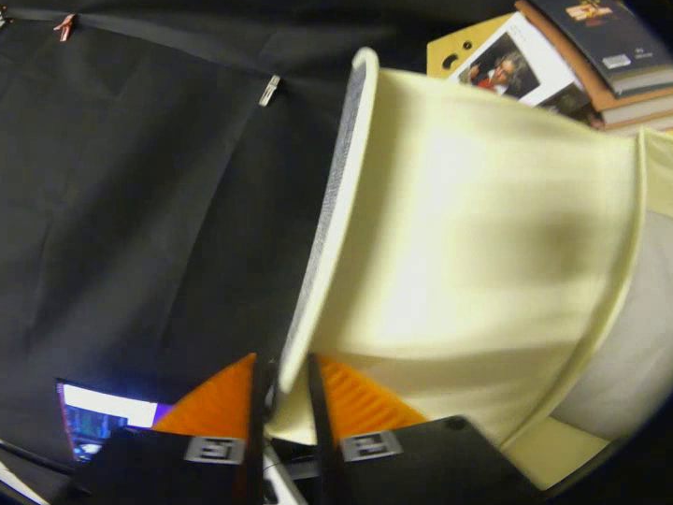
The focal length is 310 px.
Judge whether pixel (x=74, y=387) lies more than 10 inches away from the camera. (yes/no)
yes
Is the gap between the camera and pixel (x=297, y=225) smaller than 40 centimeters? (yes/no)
no
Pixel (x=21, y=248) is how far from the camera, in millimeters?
467 millimeters
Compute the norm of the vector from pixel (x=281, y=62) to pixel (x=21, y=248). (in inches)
37.5 inches
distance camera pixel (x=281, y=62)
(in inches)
28.7 inches
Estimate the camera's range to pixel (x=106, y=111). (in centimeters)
55.3 centimeters
